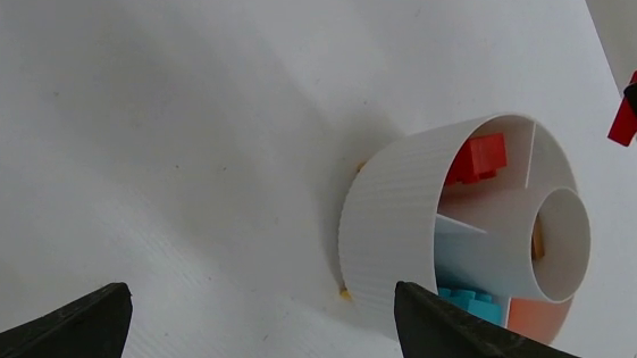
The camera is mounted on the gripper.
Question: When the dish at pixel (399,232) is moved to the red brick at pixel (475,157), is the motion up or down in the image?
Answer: Up

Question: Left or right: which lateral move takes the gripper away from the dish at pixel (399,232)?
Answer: Left

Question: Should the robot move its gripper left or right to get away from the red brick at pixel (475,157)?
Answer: Left

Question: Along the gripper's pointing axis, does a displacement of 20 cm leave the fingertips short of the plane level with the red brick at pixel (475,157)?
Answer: No

